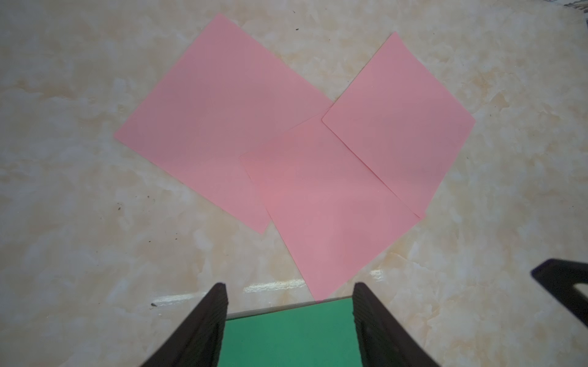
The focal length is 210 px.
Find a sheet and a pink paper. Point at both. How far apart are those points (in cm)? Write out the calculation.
Sheet: at (340, 217), depth ≈ 26.2 cm
Pink paper: at (229, 97), depth ≈ 25.1 cm
Offset across the image ≈ 19.5 cm
Depth offset = 26.2 − 25.1 = 1.1 cm
Distance = √(offset across the image² + depth offset²) = √(19.5² + 1.1²) = 19.5 cm
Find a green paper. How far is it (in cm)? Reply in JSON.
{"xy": [307, 335], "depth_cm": 23.3}
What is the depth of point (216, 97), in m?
0.248
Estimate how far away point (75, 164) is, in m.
0.209
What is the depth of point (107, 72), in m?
0.226
